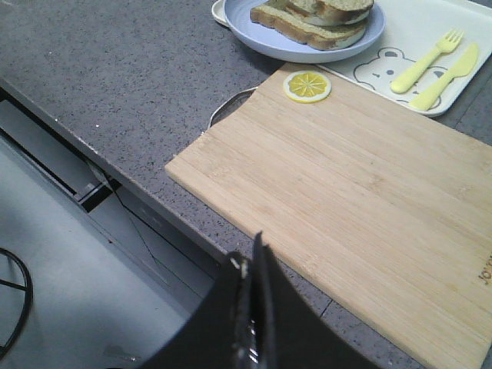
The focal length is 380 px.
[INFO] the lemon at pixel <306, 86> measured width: 6 cm
